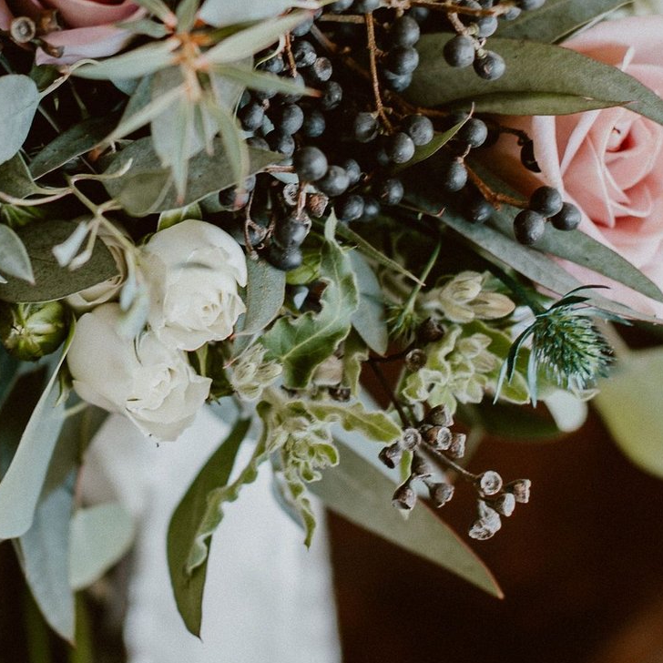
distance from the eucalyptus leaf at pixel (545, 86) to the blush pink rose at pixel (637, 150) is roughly 1 in
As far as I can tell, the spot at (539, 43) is 19 in from the camera.
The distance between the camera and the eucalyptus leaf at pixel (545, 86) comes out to 19 in.
